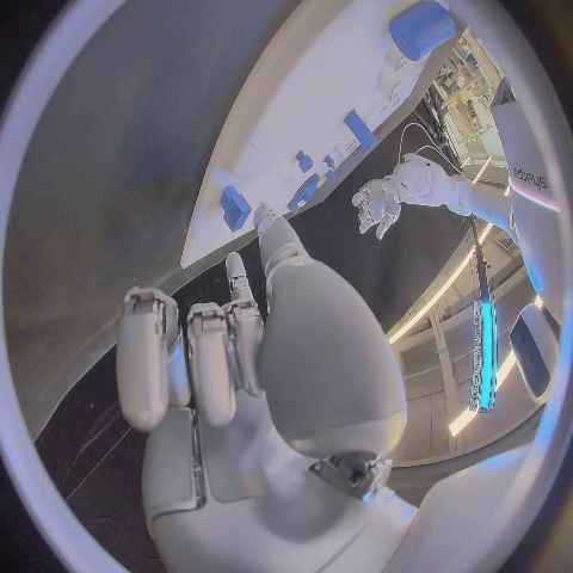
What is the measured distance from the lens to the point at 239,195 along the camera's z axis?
0.390 feet

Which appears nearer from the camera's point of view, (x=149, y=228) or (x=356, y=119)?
(x=149, y=228)

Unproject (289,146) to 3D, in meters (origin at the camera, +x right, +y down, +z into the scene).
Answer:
(0.006, -0.087, 0.108)

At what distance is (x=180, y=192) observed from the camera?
8.8cm

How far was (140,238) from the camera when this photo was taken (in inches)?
3.27

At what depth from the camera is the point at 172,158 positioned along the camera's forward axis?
0.063 m

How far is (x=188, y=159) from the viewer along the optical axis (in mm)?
72

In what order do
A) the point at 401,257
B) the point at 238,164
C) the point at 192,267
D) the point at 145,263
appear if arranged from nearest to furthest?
1. the point at 238,164
2. the point at 145,263
3. the point at 192,267
4. the point at 401,257

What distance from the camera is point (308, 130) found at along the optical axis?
0.106 m

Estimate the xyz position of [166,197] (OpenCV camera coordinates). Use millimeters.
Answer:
(-72, -44, 80)

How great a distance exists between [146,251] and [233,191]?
0.261ft

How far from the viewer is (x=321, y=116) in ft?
0.321

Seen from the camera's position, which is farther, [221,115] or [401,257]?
[401,257]

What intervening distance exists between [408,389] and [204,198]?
325.5cm

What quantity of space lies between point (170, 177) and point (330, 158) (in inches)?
9.88

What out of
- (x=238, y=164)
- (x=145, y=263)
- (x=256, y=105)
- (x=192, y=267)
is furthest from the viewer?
(x=192, y=267)

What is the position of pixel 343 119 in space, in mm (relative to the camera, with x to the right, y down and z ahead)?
(62, -134, 124)

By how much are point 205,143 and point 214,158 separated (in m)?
0.011

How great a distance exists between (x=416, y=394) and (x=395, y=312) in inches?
75.31

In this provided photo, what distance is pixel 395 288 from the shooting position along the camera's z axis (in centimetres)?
109.7

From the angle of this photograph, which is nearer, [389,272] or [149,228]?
[149,228]

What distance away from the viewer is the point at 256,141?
0.077m
